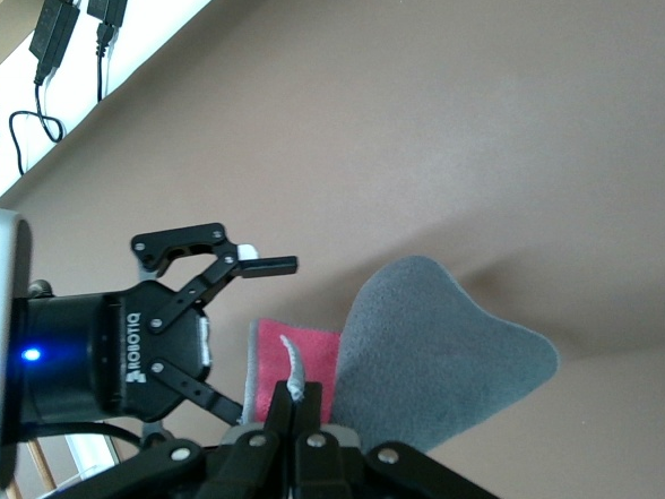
Q1. Who's closer to the camera, the spot at pixel (448, 157) or the spot at pixel (51, 250)?
A1. spot at pixel (448, 157)

Q2. Of the spot at pixel (307, 387) and the spot at pixel (653, 363), is the latter farther from the camera?
A2. Yes.

Q3. Depth comparison between the spot at pixel (240, 356) and the spot at pixel (5, 291): which is farther?
A3. spot at pixel (240, 356)

Q4. What's the 3D distance the spot at pixel (5, 291) to the spot at pixel (240, 356)? I need it in inches. Just the number.
A4. 17.0

Q5. So how far away from us is the spot at pixel (294, 482) in this picture? I need it in inches. Just the number.
A5. 3.8

Q6. The spot at pixel (448, 157) from the spot at pixel (51, 250), distance? I need it in inches. Just the number.
A6. 28.6

